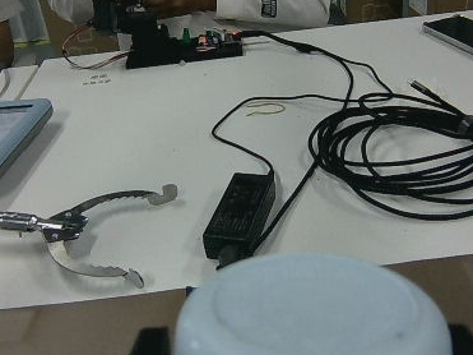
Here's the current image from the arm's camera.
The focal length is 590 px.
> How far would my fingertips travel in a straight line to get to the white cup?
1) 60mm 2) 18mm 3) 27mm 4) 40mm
4) 40mm
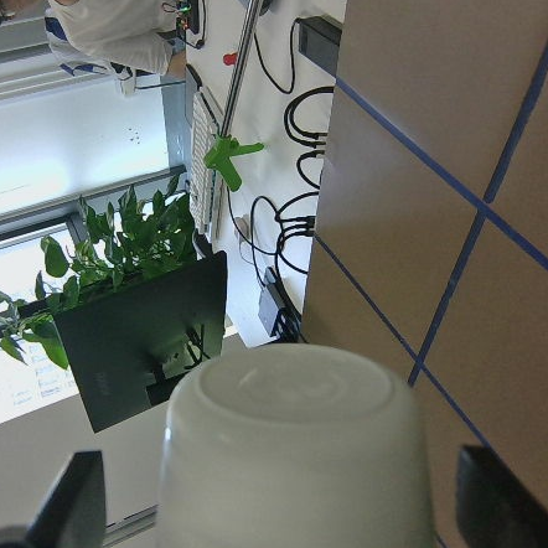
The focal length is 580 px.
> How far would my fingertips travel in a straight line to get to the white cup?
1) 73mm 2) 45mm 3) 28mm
2) 45mm
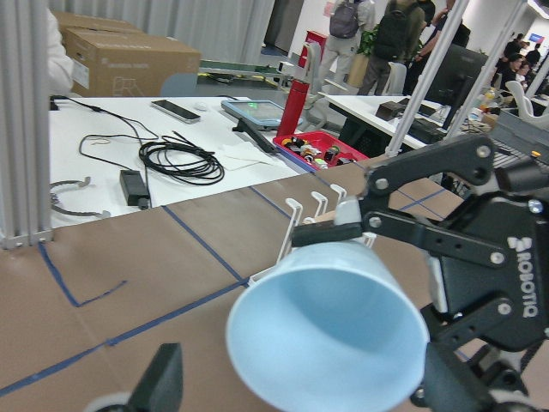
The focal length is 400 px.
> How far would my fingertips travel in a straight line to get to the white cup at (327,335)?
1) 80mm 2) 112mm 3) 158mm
1) 80mm
